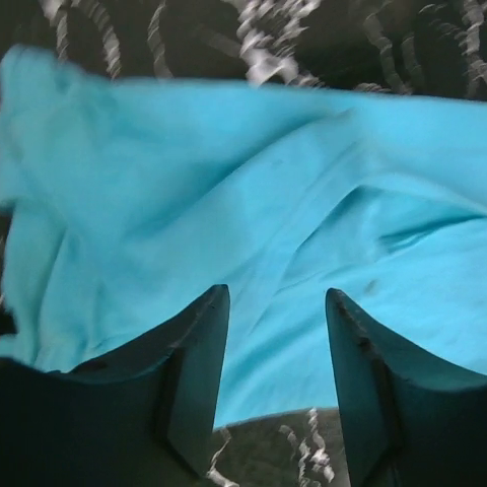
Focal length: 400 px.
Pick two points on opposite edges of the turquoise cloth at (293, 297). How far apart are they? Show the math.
Actual size ≈ 21.1 cm
Opposite edges: (282, 411), (315, 91)
Size in pixels = √((315 - 282)² + (411 - 91)²) = 322 px
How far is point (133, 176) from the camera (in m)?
0.226
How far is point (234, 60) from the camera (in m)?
0.242
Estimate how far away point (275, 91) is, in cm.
24.3
